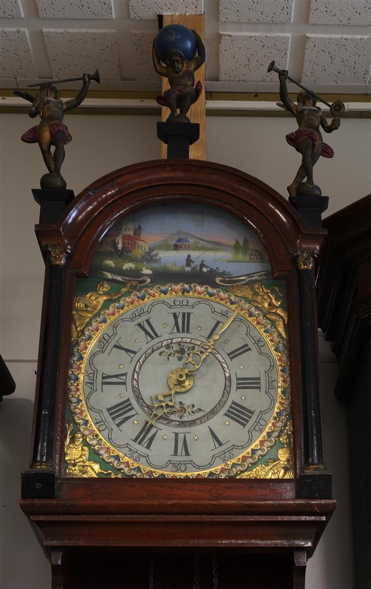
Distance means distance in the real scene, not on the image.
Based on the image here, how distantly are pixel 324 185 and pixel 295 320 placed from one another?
1088 millimetres

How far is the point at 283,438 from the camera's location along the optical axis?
77.7 inches

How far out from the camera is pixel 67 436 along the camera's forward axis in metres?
1.97

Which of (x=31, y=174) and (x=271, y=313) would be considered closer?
(x=271, y=313)

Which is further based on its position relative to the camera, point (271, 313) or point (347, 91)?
point (347, 91)

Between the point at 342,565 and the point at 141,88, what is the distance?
5.64 feet

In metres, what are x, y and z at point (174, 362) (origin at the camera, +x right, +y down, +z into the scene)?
(-0.03, 0.15, 2.06)

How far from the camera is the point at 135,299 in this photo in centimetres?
214

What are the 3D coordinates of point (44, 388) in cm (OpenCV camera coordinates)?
(-31, 20, 198)

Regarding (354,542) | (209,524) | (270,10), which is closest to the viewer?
(209,524)

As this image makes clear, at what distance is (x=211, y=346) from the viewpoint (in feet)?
6.84

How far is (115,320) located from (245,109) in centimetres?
133

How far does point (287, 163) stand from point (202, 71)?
0.42 m

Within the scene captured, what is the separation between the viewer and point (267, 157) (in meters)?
3.12

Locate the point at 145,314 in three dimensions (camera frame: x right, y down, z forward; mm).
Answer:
(-92, 46, 2123)

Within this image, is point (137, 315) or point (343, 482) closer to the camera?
point (137, 315)

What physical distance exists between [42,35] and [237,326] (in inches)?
57.7

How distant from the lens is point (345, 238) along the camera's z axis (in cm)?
235

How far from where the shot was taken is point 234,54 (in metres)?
3.09

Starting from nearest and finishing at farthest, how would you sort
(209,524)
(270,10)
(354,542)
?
(209,524) → (354,542) → (270,10)

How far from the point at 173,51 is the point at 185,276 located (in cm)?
65

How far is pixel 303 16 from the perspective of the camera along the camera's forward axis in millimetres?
3000

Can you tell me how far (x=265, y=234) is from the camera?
218cm
